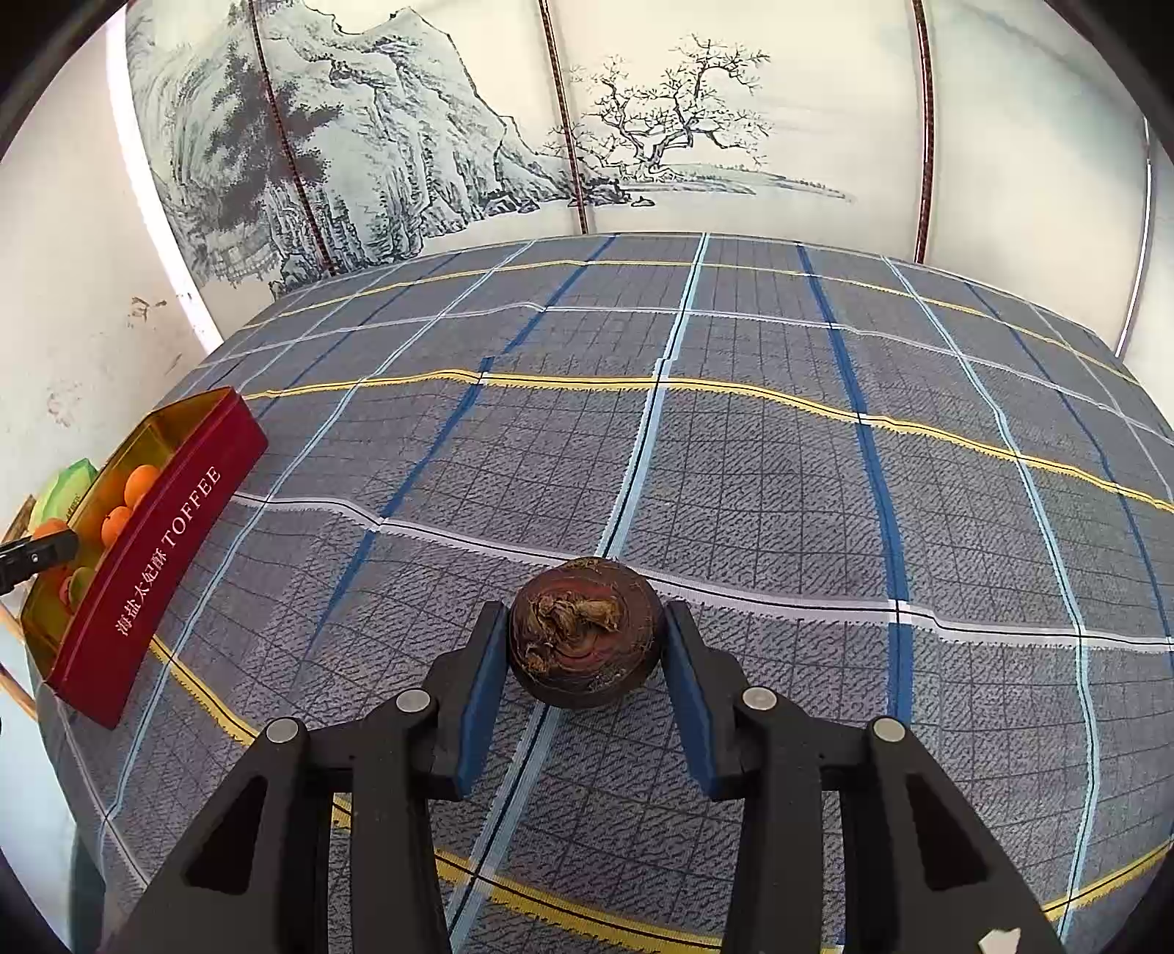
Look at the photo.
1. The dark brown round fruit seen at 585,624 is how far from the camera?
Estimated at 10.8 centimeters.
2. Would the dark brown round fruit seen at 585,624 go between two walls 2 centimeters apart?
nope
